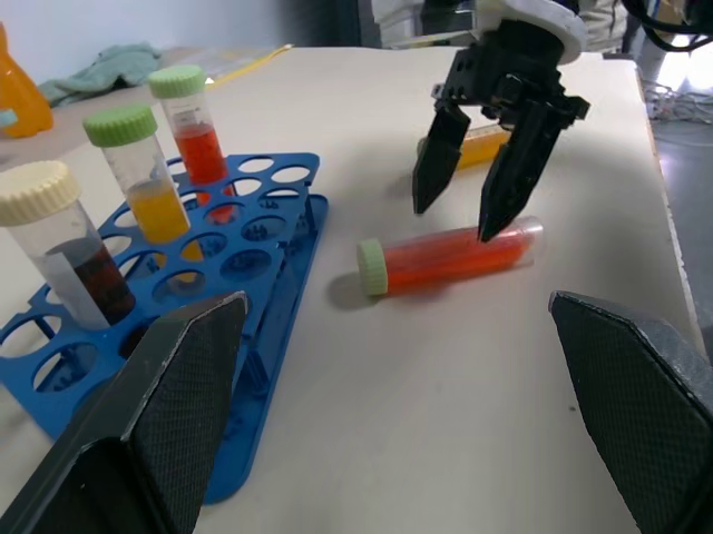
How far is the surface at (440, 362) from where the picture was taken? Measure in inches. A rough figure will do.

It's 9 inches away.

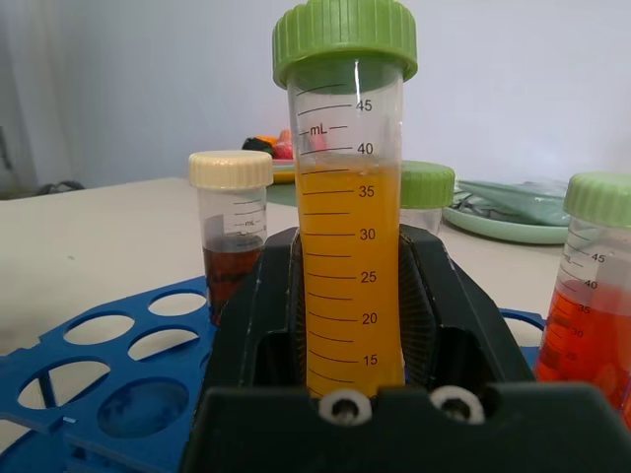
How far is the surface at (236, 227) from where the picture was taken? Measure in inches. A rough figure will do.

It's 6 inches away.

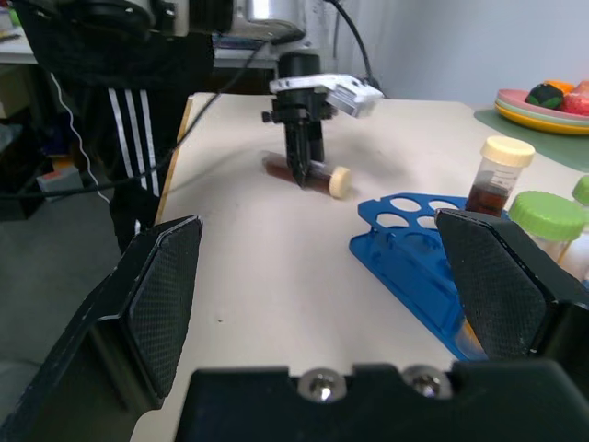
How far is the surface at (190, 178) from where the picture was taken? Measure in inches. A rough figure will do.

It's 17 inches away.

